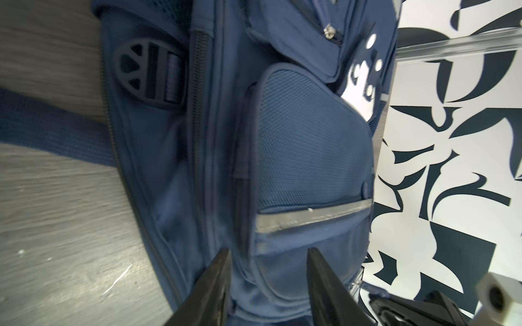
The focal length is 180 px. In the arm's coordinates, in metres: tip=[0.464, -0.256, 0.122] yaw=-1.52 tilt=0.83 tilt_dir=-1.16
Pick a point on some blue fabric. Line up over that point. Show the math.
Blue fabric: pixel (78, 135)
Where the gripper would land: (251, 251)
Gap right in the image ≈ -0.058 m
Gap up in the image ≈ 0.060 m
Image right, in the arm's axes = (cos(yaw), sin(yaw)) = (cos(-1.52), sin(-1.52)) = (0.051, -0.999)
Image up, in the arm's axes = (-sin(yaw), cos(yaw)) = (0.999, 0.051)
Move = gap right × image right + gap up × image up = -0.058 × (0.051, -0.999) + 0.060 × (0.999, 0.051) = (0.057, 0.061) m
Goal = tip + move = (0.464, -0.256) + (0.057, 0.061) = (0.521, -0.195) m
Distance to move = √(0.057² + 0.061²) = 0.083 m
Lined up before moving (within 0.02 m)? 0.083 ≥ 0.02, so no
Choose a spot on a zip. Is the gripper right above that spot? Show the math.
Zip: pixel (117, 155)
Where the gripper would land: (251, 251)
Gap right in the image ≈ -0.045 m
Gap up in the image ≈ 0.049 m
Image right, in the arm's axes = (cos(yaw), sin(yaw)) = (cos(-1.52), sin(-1.52)) = (0.051, -0.999)
Image up, in the arm's axes = (-sin(yaw), cos(yaw)) = (0.999, 0.051)
Move = gap right × image right + gap up × image up = -0.045 × (0.051, -0.999) + 0.049 × (0.999, 0.051) = (0.047, 0.047) m
Goal = tip + move = (0.464, -0.256) + (0.047, 0.047) = (0.511, -0.209) m
Distance to move = √(0.047² + 0.047²) = 0.066 m
Lined up (within 0.02 m)? 0.066 ≥ 0.02, so no
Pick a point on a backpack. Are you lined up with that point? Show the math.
Backpack: pixel (247, 90)
Where the gripper would land: (251, 251)
Gap right in the image ≈ 0.017 m (measured in the arm's xy plane; from this camera angle, the point appears left of the landing spot)
Gap up in the image ≈ 0.084 m
Image right, in the arm's axes = (cos(yaw), sin(yaw)) = (cos(-1.52), sin(-1.52)) = (0.051, -0.999)
Image up, in the arm's axes = (-sin(yaw), cos(yaw)) = (0.999, 0.051)
Move = gap right × image right + gap up × image up = 0.017 × (0.051, -0.999) + 0.084 × (0.999, 0.051) = (0.085, -0.013) m
Goal = tip + move = (0.464, -0.256) + (0.085, -0.013) = (0.549, -0.269) m
Distance to move = √(0.085² + (-0.013)²) = 0.086 m
Lined up (within 0.02 m)? 0.086 ≥ 0.02, so no
